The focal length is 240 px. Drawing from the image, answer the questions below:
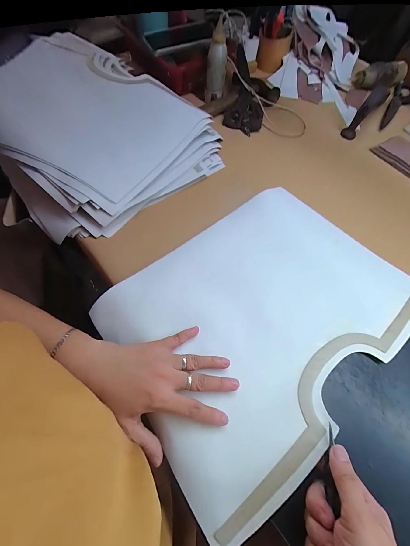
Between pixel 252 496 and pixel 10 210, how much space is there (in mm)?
544

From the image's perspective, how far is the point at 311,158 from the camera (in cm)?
55.4

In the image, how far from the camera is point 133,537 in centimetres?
16.8

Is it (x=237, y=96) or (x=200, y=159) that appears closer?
(x=200, y=159)

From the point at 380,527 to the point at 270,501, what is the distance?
93 millimetres

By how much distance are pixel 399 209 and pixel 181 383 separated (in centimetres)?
57.5

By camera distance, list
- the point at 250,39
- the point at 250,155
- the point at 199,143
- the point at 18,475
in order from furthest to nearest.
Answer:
the point at 250,39 > the point at 250,155 > the point at 199,143 > the point at 18,475

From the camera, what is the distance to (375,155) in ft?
1.679

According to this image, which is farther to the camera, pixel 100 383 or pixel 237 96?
pixel 237 96

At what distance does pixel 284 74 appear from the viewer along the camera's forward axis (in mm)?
600

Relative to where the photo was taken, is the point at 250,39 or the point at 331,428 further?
the point at 250,39

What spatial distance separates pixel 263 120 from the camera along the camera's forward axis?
1.719 ft

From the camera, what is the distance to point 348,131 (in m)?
0.528

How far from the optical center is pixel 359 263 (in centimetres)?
37.7

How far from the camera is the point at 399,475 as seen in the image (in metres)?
0.258

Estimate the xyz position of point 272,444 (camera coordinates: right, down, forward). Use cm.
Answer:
(7.3, 18.5, 25.9)

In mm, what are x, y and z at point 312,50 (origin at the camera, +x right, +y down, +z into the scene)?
(265, -548, 592)

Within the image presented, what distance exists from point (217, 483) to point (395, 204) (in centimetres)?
61.0

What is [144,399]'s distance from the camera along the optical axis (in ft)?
0.816

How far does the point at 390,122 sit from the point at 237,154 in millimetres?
377

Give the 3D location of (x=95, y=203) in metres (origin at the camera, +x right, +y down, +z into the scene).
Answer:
(-0.170, -0.108, 0.372)

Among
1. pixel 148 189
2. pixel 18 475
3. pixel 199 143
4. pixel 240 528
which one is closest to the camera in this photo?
pixel 18 475

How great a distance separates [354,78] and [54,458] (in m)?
0.882
